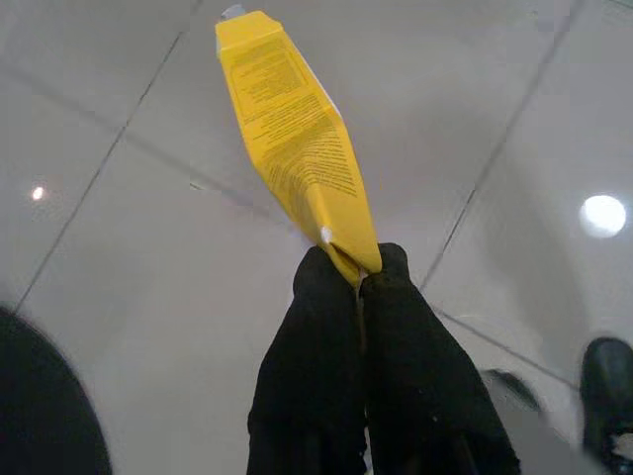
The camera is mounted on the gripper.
Q1. The spot at pixel (288, 71) — depth?
A1. I'd say 14.8 cm.

Q2. The spot at pixel (394, 367) — depth?
A2. I'd say 6.3 cm.

Q3. The spot at pixel (561, 336) — depth?
A3. I'd say 55.5 cm.

Q4. The spot at pixel (301, 131) — depth?
A4. I'd say 12.8 cm.

Q5. The spot at pixel (443, 93) — depth?
A5. I'd say 59.5 cm.

Q6. The spot at pixel (589, 70) — depth?
A6. I'd say 57.9 cm.

Q7. Along the viewing direction, how far away is the spot at pixel (295, 324)?
A7. I'd estimate 6.8 cm.

